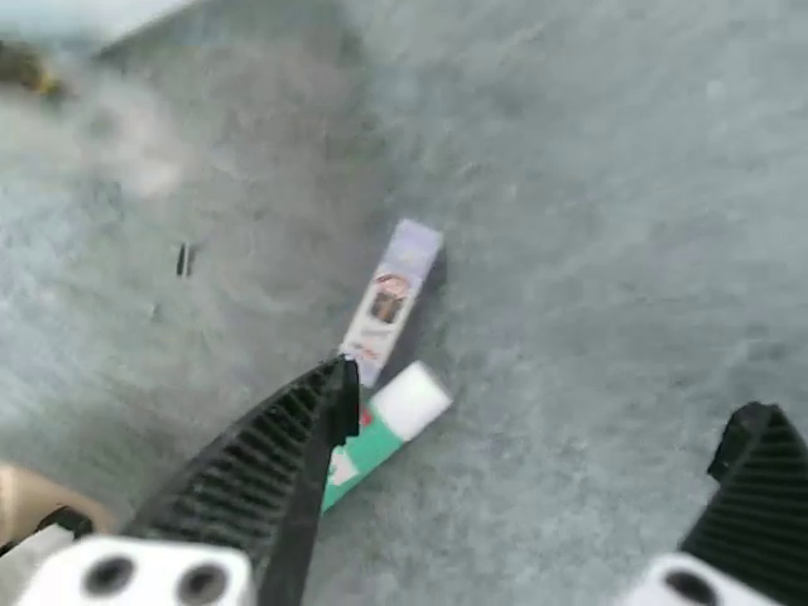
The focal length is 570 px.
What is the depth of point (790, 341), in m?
0.192
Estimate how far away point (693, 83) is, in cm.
19.8
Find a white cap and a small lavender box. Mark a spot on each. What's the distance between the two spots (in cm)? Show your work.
White cap: at (413, 398), depth ≈ 20.3 cm
Small lavender box: at (399, 277), depth ≈ 20.0 cm
Difference in the image plane ≈ 4.3 cm
Depth difference = 20.3 - 20.0 = 0.3 cm
Straight-line distance = sqrt(difference in the image plane^2 + depth difference^2) = sqrt(4.3^2 + 0.3^2) = 4.3 cm
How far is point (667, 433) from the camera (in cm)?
19.7
